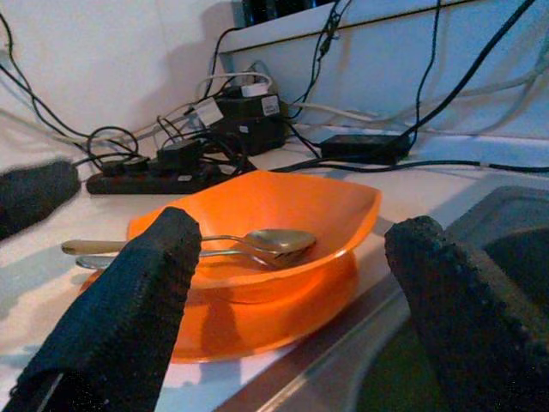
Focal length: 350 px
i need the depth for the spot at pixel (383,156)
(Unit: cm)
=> 50.4
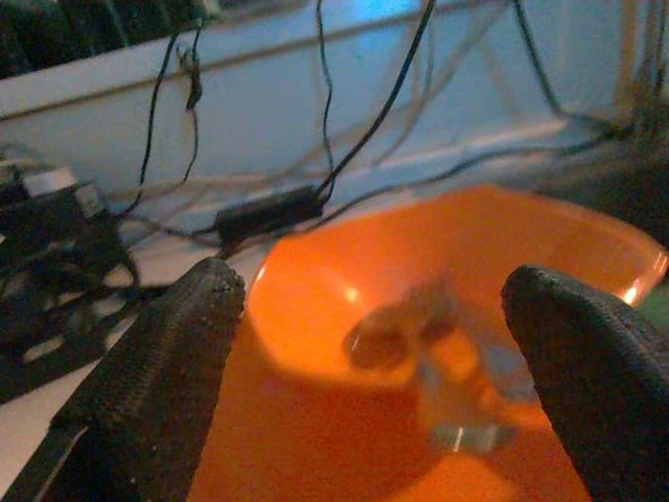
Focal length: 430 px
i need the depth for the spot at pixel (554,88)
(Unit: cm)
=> 52.0
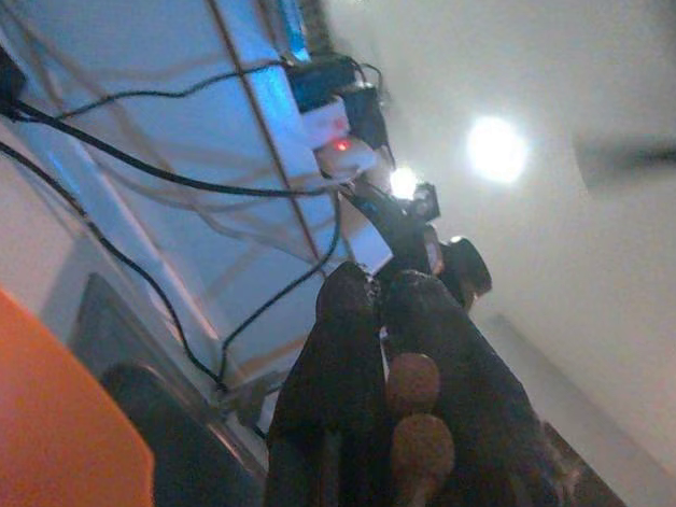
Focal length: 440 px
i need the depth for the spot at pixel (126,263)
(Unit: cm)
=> 45.7
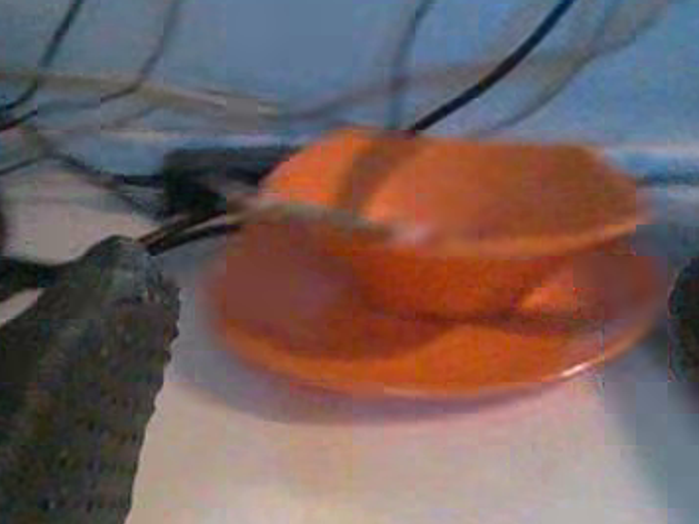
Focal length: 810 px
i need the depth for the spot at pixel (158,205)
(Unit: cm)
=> 52.2
